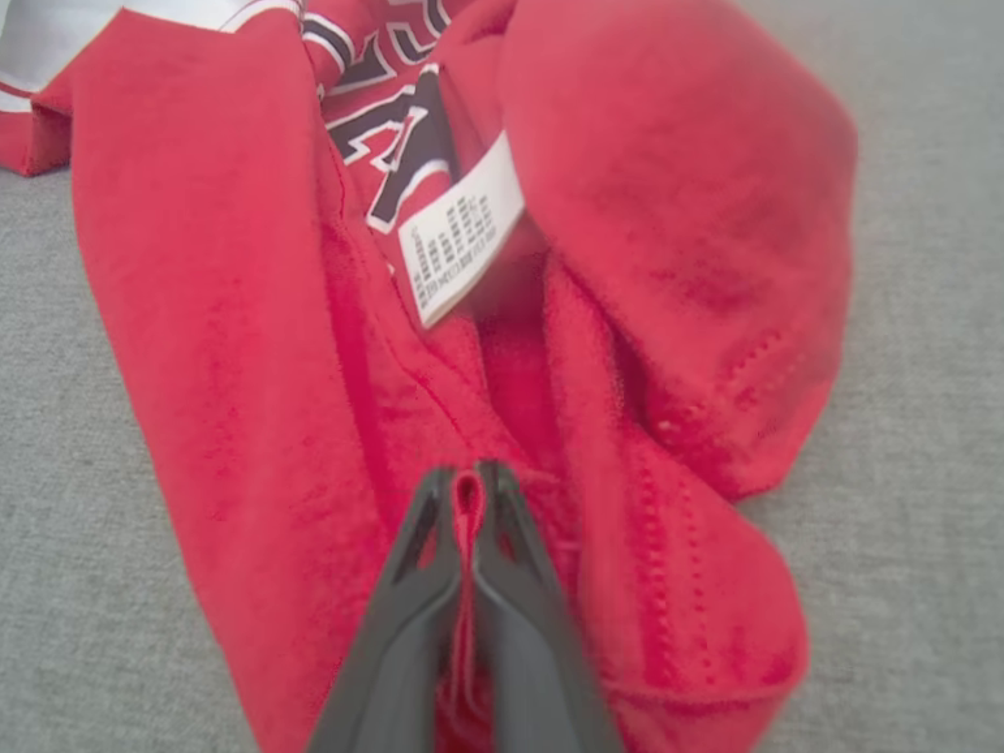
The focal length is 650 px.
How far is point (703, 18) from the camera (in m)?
0.08
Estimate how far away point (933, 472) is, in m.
0.10
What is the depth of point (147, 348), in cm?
12.6
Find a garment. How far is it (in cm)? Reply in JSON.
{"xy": [628, 370], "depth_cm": 9.4}
